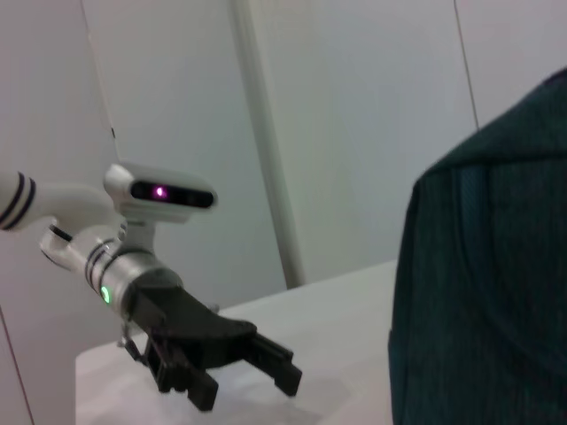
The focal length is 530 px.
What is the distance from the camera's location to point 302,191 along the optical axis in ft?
4.158

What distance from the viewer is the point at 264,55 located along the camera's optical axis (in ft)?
4.181

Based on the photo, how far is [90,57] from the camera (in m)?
1.420

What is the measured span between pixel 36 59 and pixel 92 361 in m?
0.959

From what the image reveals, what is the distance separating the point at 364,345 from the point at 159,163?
40.03 inches

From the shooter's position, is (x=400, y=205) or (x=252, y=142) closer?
(x=400, y=205)

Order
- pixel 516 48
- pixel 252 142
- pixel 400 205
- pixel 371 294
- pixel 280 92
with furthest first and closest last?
pixel 252 142, pixel 280 92, pixel 400 205, pixel 371 294, pixel 516 48

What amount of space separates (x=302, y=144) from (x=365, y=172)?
0.254 m

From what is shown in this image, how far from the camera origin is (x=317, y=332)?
0.668m

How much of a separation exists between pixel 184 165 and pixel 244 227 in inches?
9.62

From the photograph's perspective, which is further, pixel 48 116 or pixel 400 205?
pixel 48 116

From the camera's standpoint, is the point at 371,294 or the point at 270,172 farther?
the point at 270,172

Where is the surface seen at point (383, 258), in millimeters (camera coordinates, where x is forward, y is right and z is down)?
(1010, 176, 84)

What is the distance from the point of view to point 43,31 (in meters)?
1.387

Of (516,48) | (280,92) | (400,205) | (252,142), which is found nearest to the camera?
(516,48)

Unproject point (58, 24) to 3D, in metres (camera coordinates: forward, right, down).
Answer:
(1.394, -0.596, -0.490)

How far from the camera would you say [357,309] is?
0.710m

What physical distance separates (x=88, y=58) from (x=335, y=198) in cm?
78.5

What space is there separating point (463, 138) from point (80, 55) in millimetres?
1077

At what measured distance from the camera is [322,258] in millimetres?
1268

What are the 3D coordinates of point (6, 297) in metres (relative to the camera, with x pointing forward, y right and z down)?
(1.410, -0.736, 0.215)

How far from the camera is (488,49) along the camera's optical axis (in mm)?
672

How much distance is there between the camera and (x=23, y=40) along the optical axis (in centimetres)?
137.7
